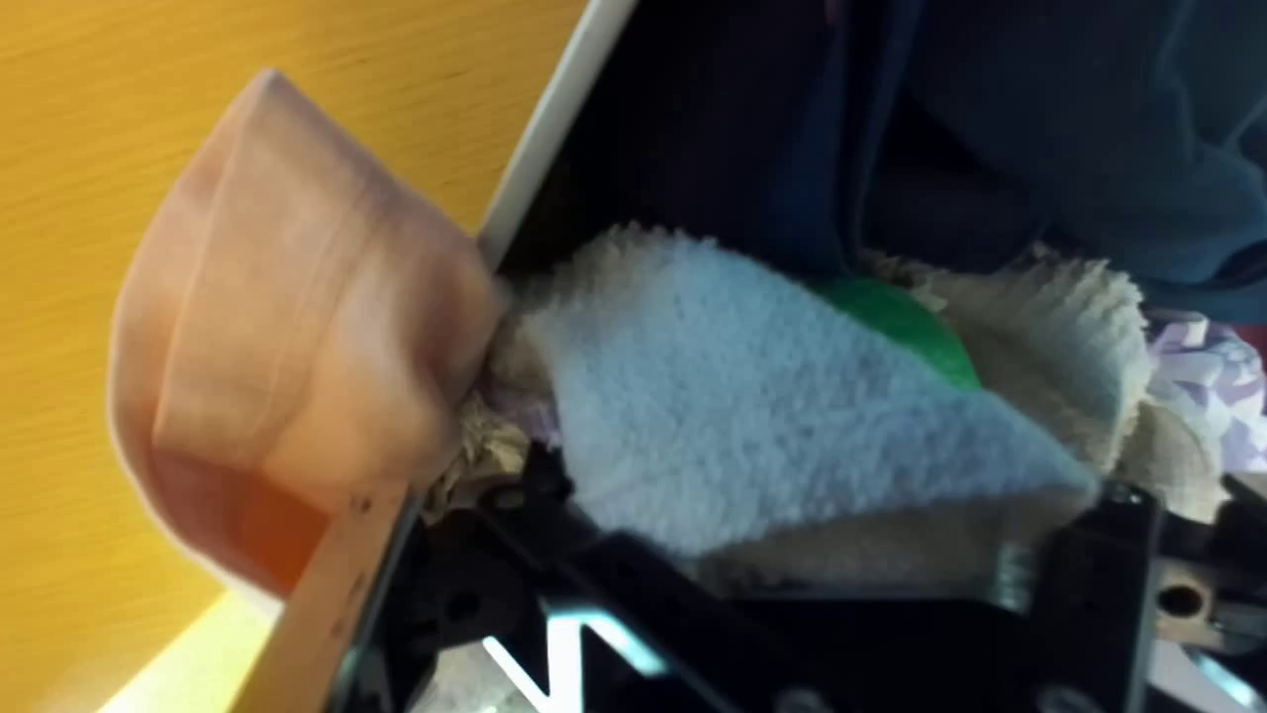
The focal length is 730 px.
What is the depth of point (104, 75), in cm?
25.4
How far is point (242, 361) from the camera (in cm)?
13.2
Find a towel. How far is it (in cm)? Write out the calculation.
Location: (310, 303)
Endpoints: (142, 237), (430, 481)
Span in pixels = √((430 − 142)² + (481 − 237)²) = 377 px
True span ≈ 6.6 cm
Depth = focal length × true span / span in pixels = 730 × 6.6 / 377 = 12.8 cm
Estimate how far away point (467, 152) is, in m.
0.27
